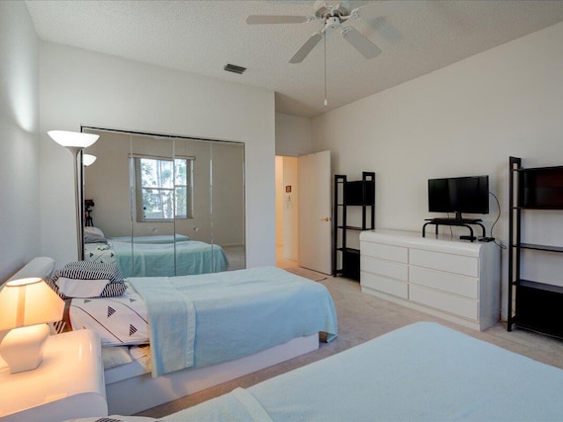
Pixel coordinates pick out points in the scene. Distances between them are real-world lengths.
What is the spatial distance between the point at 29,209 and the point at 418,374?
3172 mm

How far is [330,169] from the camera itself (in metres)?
5.42

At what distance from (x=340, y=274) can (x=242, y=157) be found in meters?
2.61

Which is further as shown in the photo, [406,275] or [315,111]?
[315,111]

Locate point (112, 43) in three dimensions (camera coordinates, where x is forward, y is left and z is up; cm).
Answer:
(326, 176, 174)

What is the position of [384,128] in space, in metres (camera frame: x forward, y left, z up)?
(4.54, -1.56, 1.24)

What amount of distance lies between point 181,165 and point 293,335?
2562 millimetres

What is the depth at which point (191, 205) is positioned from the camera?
4.01 m

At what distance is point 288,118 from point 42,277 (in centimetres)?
466

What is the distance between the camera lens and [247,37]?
303 cm

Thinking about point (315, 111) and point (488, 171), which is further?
point (315, 111)

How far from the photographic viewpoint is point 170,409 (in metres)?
1.96

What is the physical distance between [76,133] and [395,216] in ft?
12.8

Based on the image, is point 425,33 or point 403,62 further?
point 403,62

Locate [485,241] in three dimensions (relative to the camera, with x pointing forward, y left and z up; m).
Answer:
(3.10, -2.14, -0.32)

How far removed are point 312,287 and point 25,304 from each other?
6.26ft

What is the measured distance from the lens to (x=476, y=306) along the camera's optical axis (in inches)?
117

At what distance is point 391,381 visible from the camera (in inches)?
46.9

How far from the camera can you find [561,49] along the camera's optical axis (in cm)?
273

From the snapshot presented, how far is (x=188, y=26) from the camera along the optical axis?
9.44ft

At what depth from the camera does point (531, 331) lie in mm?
2850

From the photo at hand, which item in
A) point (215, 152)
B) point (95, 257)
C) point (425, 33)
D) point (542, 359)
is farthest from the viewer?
point (215, 152)

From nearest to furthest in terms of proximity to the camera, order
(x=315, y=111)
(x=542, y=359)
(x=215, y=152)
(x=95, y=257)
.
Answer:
(x=542, y=359) < (x=95, y=257) < (x=215, y=152) < (x=315, y=111)
